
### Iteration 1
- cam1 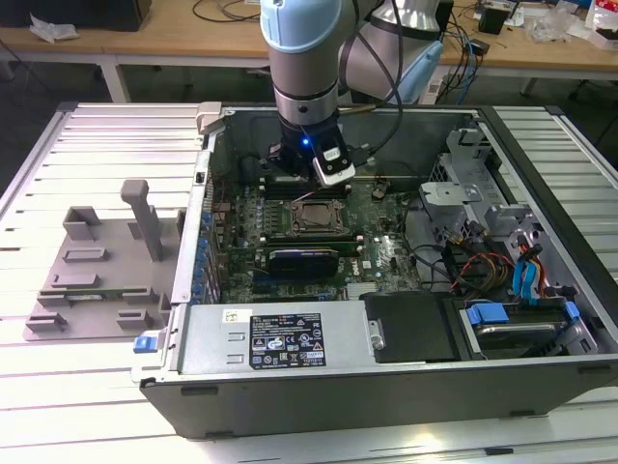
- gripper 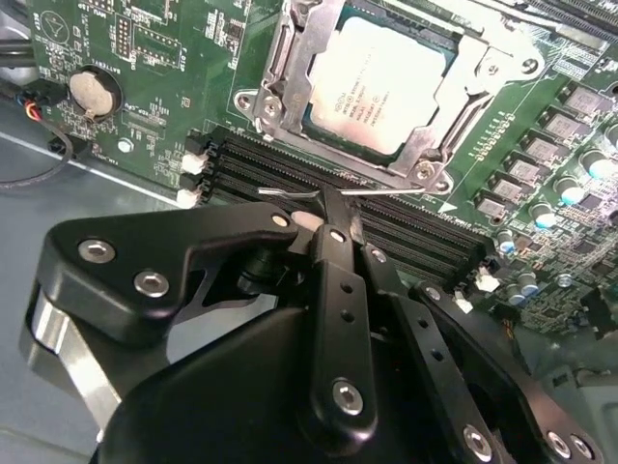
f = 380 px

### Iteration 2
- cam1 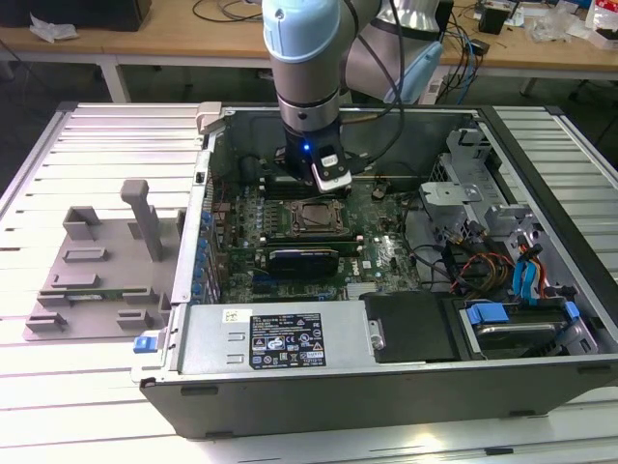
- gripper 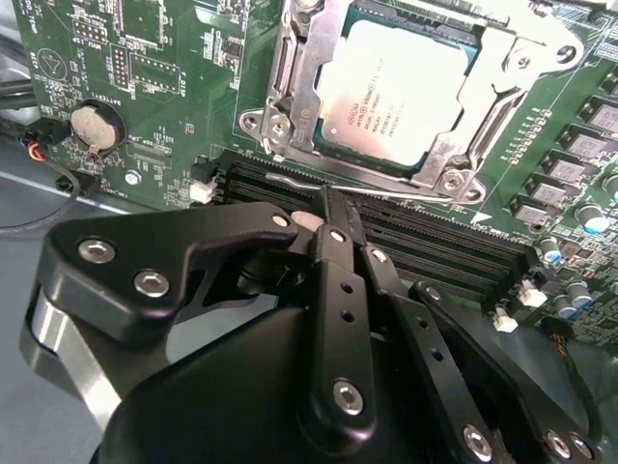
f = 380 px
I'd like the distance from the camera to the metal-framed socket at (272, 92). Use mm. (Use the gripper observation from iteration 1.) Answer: 154 mm.
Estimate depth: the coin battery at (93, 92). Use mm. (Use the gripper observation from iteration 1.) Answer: 169 mm.
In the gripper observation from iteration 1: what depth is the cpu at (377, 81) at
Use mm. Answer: 142 mm.
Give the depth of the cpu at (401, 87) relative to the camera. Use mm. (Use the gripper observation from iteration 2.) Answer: 127 mm.
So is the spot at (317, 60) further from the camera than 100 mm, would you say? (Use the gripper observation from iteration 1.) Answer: Yes.
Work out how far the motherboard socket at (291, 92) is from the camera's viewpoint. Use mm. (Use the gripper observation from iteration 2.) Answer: 137 mm.
